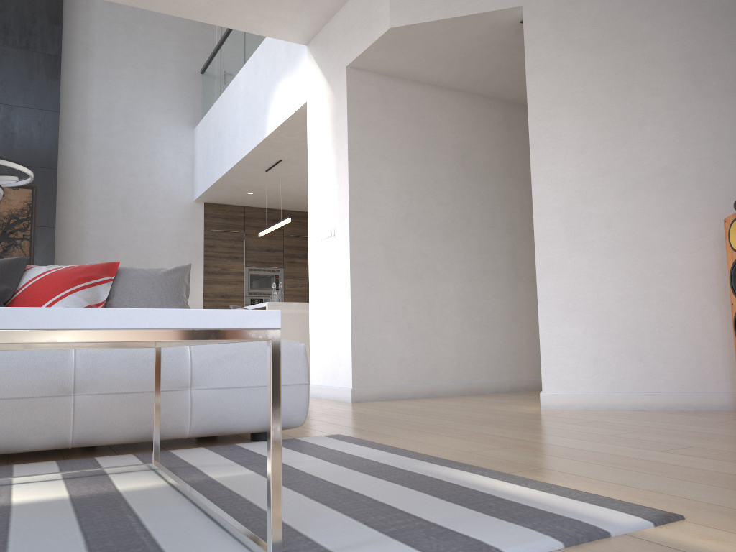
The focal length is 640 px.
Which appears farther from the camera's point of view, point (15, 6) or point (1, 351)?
point (15, 6)

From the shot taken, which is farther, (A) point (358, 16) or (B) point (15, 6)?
(B) point (15, 6)

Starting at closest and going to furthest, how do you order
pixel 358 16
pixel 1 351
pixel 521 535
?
pixel 521 535 → pixel 1 351 → pixel 358 16

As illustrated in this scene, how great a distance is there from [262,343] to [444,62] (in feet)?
9.89

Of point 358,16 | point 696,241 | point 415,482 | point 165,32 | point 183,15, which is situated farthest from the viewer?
point 165,32

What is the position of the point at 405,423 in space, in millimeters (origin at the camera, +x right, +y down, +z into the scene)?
(188, 737, 3181)

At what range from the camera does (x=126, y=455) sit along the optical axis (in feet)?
7.56

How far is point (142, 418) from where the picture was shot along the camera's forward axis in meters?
2.37

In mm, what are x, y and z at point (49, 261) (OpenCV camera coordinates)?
(-3874, -179, 7747)

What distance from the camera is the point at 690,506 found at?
4.79 feet

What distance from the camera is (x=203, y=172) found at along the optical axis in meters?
8.54

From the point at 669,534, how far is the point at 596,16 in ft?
11.3

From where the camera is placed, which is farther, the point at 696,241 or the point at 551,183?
the point at 551,183

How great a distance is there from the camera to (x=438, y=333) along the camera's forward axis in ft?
16.2

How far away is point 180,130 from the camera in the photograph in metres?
9.02

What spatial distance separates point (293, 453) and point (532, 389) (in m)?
3.50

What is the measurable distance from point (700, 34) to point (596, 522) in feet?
11.1

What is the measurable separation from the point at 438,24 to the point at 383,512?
3585mm

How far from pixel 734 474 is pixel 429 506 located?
96 centimetres

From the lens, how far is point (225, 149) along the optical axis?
766 cm

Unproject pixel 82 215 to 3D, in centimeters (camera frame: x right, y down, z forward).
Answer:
(-371, -78, 828)

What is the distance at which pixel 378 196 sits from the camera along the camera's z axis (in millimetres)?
4825

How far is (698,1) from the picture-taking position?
3715 millimetres
